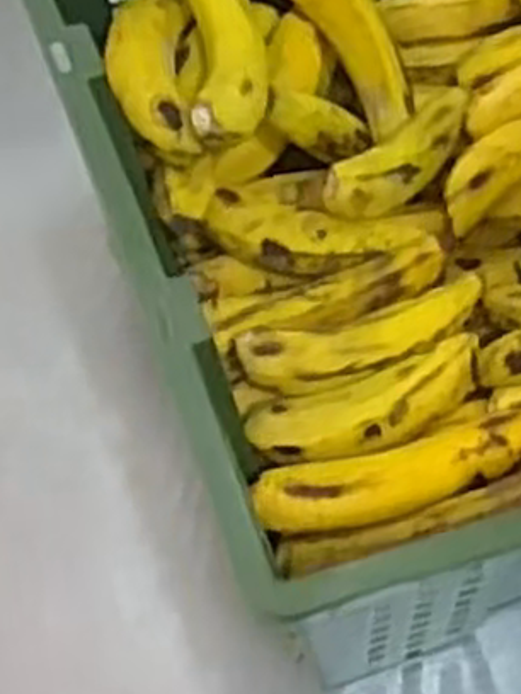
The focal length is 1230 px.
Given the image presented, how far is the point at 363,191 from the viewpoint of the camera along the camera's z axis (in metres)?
0.564

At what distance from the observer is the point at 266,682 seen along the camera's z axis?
1.753ft

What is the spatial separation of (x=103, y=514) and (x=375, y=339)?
161 millimetres

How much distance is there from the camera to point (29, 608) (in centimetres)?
56.3

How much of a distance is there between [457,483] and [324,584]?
0.361 ft

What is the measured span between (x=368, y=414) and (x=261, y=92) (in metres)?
0.161

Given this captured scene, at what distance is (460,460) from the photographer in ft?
1.600

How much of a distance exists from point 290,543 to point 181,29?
10.41 inches

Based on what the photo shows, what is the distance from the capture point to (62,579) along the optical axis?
1.876 ft

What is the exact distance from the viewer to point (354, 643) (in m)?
0.538

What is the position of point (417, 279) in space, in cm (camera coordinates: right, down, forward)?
(7.0, -2.9, 55.0)

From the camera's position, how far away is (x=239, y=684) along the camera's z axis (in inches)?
21.06

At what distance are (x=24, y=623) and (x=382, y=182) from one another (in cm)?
25.8

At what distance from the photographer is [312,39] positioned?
2.083 ft

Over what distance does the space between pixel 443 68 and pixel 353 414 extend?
0.789 ft

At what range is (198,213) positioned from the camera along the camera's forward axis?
568 mm

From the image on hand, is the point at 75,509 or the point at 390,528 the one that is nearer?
the point at 390,528

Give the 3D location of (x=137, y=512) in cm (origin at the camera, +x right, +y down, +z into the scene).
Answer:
(-5.9, 7.9, 59.0)

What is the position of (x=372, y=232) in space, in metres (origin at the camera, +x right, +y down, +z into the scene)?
(0.051, -0.052, 0.574)
